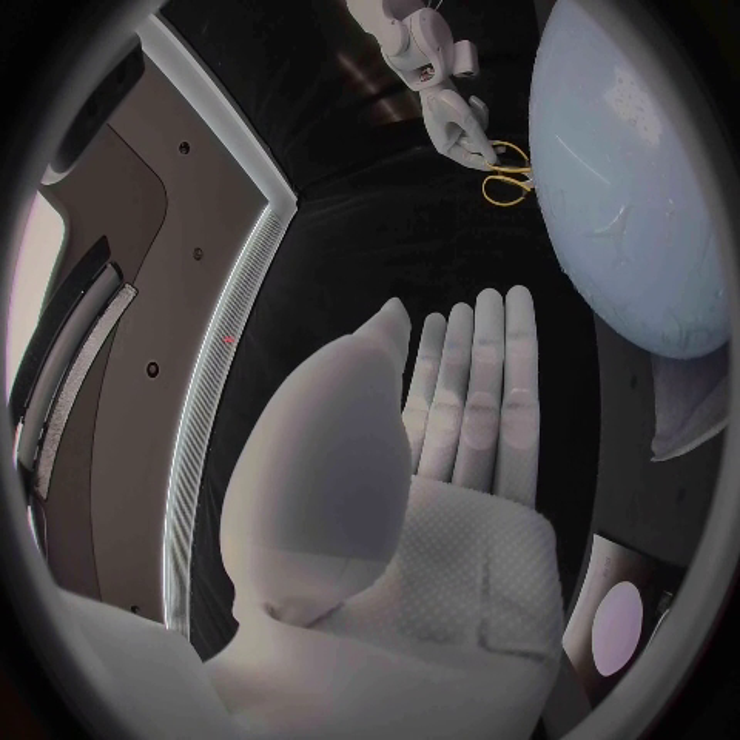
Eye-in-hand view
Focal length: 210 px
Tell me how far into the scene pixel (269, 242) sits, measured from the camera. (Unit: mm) 1231 millimeters
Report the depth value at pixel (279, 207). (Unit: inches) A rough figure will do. 49 inches
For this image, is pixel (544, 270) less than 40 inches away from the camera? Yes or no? Yes
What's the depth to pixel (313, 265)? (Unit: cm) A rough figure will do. 107 centimeters
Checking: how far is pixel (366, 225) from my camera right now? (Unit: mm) 985 millimeters
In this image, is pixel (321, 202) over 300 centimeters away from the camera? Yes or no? No
